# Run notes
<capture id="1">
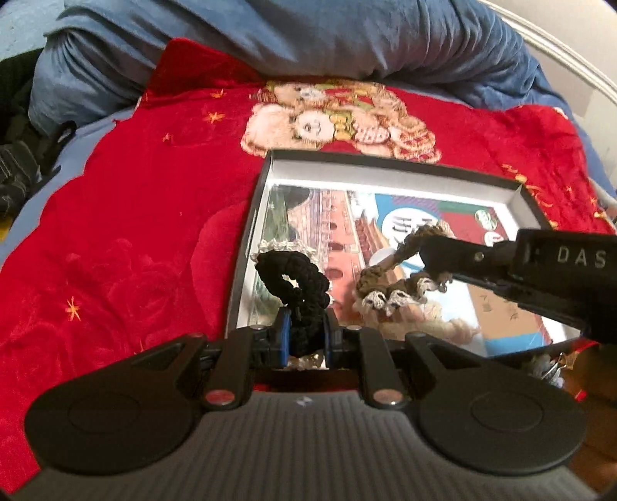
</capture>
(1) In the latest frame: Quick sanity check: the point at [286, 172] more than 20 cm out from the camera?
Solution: Yes
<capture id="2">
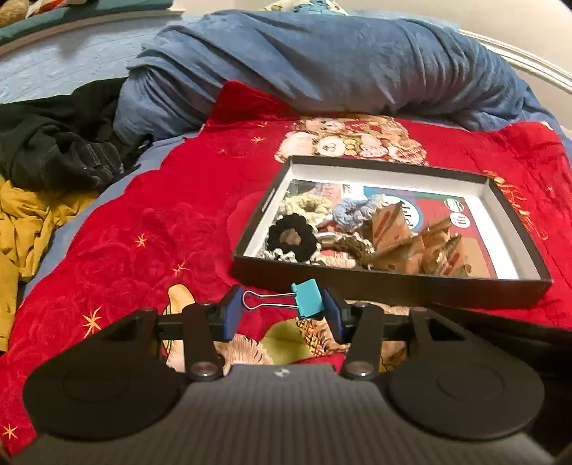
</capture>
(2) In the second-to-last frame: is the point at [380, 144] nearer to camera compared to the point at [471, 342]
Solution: No
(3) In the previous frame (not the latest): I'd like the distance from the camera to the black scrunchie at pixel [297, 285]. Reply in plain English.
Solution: The distance between the lens and the black scrunchie at pixel [297, 285] is 15.3 cm.
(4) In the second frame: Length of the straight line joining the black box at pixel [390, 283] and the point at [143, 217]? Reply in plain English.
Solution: Measured point to point, the black box at pixel [390, 283] and the point at [143, 217] are 31.4 cm apart.
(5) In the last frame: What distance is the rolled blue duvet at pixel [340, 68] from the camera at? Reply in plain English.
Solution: In camera coordinates, the rolled blue duvet at pixel [340, 68] has a depth of 52.8 cm.
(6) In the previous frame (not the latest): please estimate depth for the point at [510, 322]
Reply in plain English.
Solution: The depth at the point at [510, 322] is 19.8 cm.
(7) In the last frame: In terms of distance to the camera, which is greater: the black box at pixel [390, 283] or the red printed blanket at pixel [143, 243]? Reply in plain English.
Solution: Looking at the black box at pixel [390, 283] and the red printed blanket at pixel [143, 243], the one further back is the red printed blanket.
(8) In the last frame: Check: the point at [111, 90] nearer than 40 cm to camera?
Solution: No
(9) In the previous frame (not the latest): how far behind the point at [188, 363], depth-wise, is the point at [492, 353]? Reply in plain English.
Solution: The additional distance from the camera to the point at [492, 353], beyond the point at [188, 363], is 10.6 cm.
